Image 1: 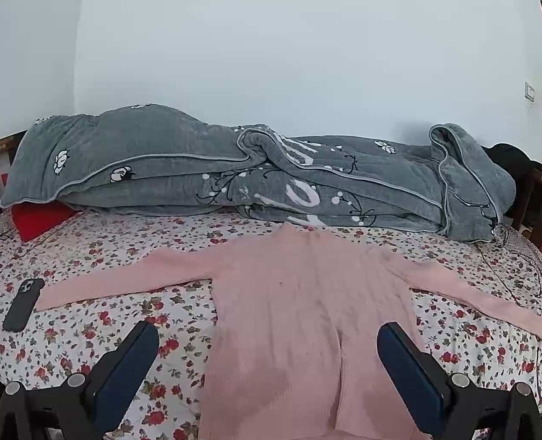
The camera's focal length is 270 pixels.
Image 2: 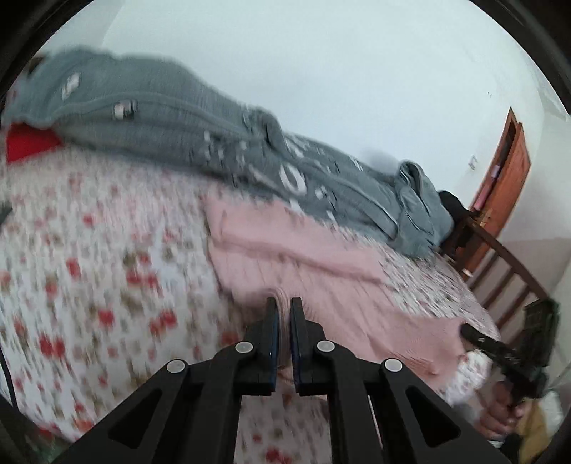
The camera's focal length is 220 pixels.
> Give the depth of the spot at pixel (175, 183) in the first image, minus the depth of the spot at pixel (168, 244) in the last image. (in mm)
395 millimetres.
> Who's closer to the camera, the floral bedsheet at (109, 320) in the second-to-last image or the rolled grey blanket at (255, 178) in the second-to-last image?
The floral bedsheet.
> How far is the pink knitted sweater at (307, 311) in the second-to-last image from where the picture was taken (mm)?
411 millimetres.
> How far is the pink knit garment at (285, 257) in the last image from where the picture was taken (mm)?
379 millimetres.
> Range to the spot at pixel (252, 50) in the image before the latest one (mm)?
860 millimetres.
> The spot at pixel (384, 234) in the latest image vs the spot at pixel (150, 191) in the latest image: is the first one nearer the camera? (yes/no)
No.
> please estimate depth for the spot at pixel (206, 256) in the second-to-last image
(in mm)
552 millimetres.
